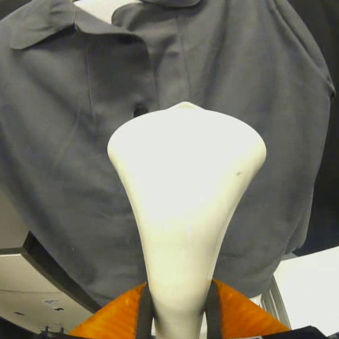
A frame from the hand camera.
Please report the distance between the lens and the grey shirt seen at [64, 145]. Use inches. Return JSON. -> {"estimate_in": 9.0}
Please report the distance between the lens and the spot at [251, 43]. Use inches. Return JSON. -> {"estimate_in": 7.6}
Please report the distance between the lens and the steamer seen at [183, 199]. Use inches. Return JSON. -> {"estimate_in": 4.6}
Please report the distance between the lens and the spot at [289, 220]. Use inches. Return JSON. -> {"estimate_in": 11.7}
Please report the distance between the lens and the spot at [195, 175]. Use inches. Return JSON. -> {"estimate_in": 4.8}
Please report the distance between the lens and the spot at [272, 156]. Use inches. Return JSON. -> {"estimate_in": 9.8}
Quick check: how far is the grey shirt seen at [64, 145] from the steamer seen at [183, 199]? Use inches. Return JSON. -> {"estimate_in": 6.9}
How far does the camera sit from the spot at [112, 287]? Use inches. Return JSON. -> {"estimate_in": 11.6}
